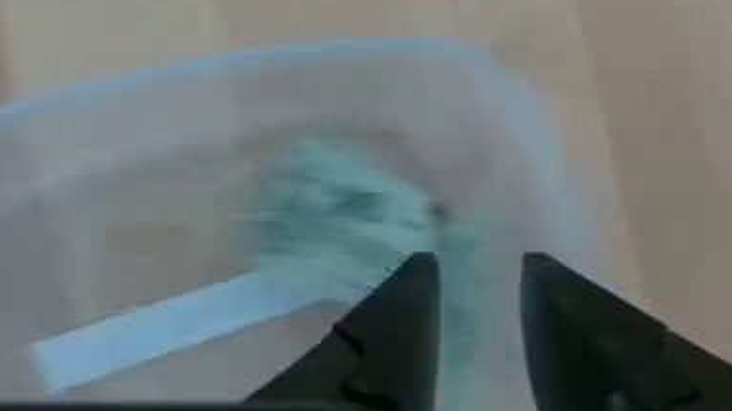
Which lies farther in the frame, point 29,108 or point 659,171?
point 659,171

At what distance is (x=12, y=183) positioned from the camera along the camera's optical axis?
143mm

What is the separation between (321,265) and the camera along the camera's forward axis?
0.477 ft

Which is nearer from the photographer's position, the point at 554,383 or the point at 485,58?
the point at 554,383

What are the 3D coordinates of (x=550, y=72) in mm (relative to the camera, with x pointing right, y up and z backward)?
(49, 35, -159)

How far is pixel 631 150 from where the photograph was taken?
0.16 metres

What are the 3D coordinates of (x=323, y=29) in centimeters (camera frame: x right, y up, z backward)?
(-1.0, 4.3, -15.1)

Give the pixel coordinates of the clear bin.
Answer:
(183,206)

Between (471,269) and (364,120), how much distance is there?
0.05 metres

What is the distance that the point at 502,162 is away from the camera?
0.16m

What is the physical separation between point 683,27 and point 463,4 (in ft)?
0.21

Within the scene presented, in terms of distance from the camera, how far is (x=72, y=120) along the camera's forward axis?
0.14 metres

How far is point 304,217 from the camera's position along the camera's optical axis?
0.478 feet

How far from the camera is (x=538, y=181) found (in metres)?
0.16

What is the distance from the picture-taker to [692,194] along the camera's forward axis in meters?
0.17

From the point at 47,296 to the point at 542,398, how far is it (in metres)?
0.11

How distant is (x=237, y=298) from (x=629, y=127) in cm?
11.0
